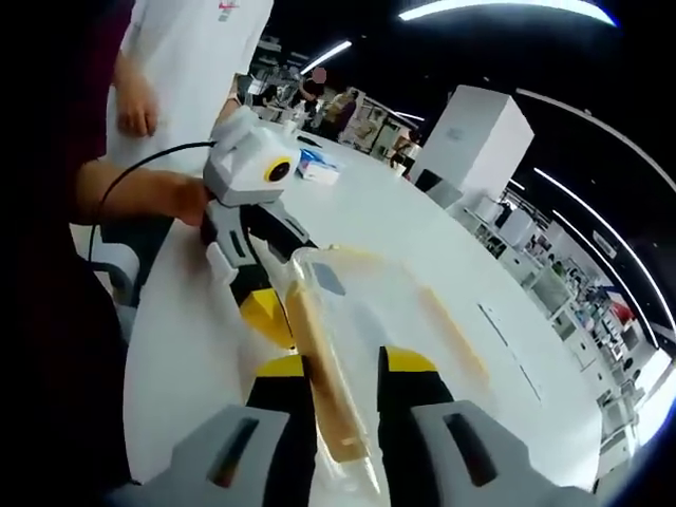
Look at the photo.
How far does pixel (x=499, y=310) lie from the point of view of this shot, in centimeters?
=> 48.3 centimeters.
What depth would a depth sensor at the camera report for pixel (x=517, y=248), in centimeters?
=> 205.6 centimeters.
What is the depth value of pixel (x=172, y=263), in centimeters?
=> 19.3 centimeters.
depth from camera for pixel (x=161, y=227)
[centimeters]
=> 21.7 centimeters.
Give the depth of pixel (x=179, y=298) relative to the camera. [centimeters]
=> 16.9 centimeters.
